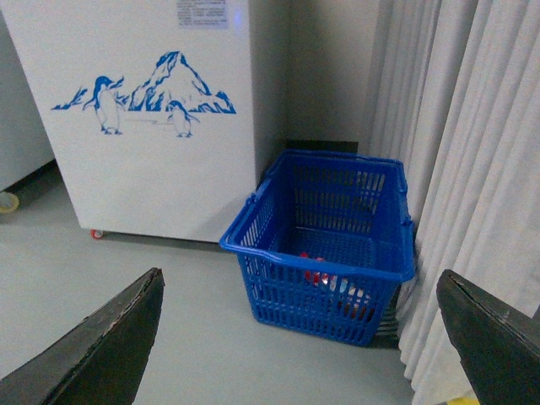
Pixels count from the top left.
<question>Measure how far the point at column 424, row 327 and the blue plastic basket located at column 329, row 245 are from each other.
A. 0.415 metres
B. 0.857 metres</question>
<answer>A</answer>
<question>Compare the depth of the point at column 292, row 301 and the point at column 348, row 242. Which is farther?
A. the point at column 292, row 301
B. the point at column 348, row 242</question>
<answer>B</answer>
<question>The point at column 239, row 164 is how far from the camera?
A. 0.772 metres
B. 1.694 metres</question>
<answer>A</answer>
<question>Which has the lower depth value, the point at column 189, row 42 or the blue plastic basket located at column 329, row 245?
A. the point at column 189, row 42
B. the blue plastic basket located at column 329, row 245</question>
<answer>A</answer>
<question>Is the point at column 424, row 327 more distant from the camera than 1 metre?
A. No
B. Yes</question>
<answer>A</answer>
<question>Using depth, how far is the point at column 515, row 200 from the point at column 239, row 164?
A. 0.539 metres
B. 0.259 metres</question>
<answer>A</answer>
